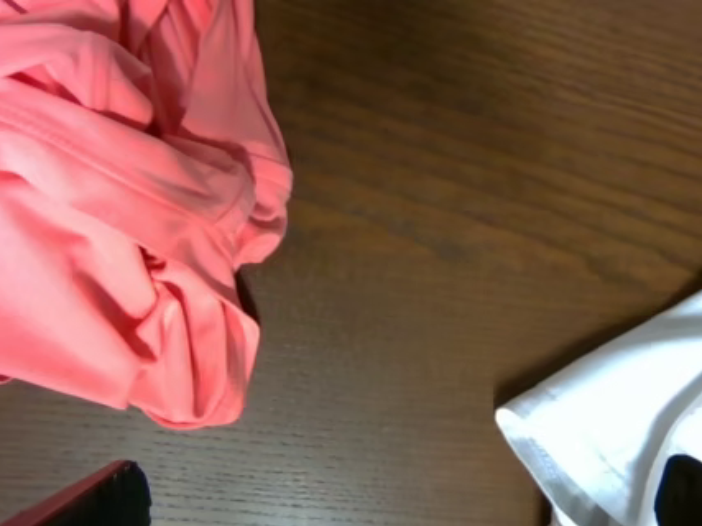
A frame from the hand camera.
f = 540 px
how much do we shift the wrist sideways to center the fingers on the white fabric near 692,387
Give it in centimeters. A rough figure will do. 16 cm right
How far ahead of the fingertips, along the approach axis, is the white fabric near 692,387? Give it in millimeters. 156 mm
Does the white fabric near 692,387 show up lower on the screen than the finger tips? no
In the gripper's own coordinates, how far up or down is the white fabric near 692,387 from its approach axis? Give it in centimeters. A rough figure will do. 9 cm down
